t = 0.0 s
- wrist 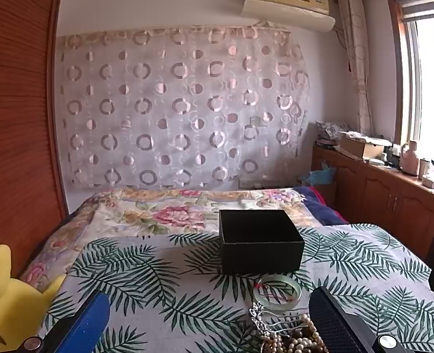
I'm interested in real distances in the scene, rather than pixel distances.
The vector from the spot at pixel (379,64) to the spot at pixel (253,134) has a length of five feet.
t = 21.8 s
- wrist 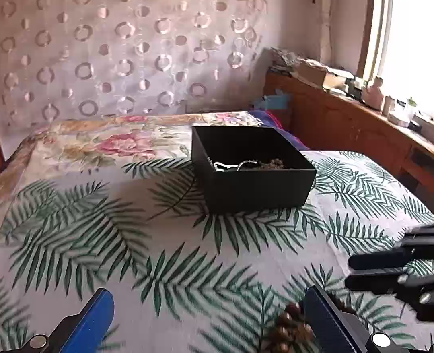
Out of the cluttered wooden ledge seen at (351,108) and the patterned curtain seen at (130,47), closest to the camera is the cluttered wooden ledge.
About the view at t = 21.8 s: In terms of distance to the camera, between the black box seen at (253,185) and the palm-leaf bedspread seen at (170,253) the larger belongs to the black box.
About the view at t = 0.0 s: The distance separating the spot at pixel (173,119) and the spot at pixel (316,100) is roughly five feet.
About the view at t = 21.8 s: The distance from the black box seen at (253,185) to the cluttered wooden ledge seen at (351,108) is five feet.
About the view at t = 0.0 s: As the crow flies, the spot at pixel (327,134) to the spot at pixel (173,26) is six feet.
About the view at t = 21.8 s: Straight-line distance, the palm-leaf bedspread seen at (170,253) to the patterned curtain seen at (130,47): six feet.
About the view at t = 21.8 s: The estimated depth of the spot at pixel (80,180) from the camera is one foot.
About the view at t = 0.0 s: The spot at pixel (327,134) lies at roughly seven feet from the camera.
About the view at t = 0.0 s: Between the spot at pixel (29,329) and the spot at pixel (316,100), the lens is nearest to the spot at pixel (29,329).
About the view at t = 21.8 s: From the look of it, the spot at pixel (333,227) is one foot from the camera.
